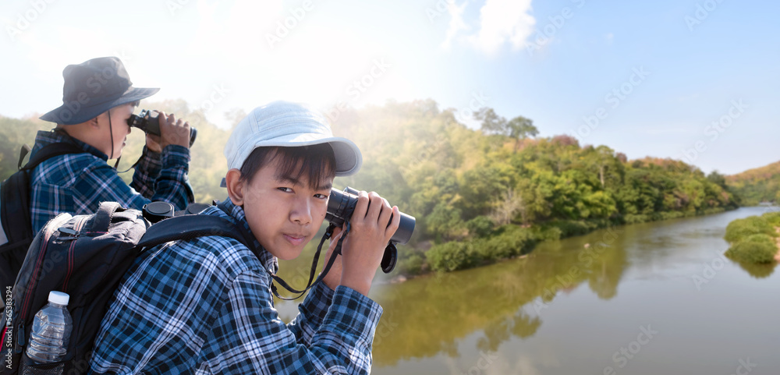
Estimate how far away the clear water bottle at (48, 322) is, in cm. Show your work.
Endpoints: (60, 291), (43, 364)
True size ≈ 9.7 cm
Apparent size = √((60 - 43)² + (364 - 291)²) = 75 px
Focal length ≈ 430 px
Distance from the camera = focal length · true size / apparent size = 430 · 9.7 / 75 = 55.6 cm
